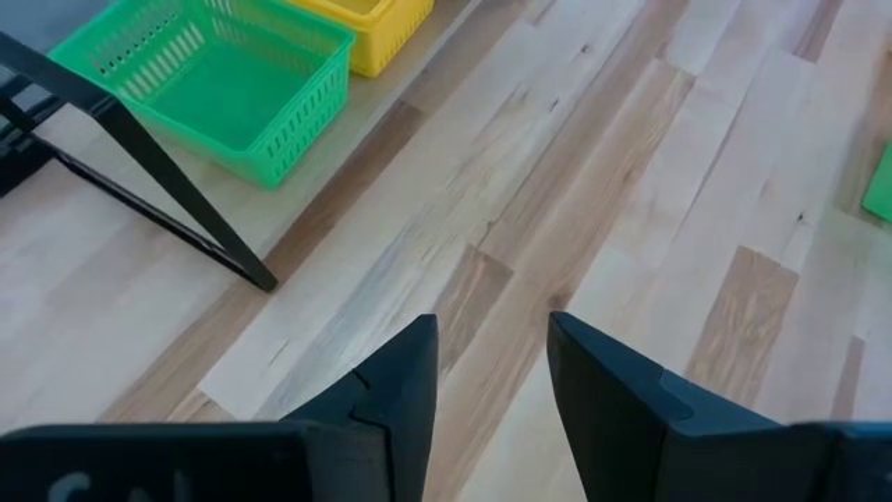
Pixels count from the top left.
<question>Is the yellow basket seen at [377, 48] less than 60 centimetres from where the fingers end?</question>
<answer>Yes</answer>
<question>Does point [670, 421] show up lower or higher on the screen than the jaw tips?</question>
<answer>In the picture, point [670, 421] appears lower than the jaw tips.</answer>
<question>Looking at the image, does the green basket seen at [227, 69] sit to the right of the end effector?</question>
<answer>No</answer>
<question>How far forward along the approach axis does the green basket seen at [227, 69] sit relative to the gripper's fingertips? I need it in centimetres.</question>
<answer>Looks like 28.4 centimetres.</answer>
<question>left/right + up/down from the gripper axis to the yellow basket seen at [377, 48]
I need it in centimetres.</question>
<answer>Go 6.2 centimetres left and 8.4 centimetres up.</answer>
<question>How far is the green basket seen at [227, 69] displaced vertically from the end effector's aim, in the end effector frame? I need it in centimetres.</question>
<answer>Moving 7.3 centimetres up aligns it.</answer>
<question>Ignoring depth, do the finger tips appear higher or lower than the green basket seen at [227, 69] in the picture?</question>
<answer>The finger tips are lower in the picture.</answer>
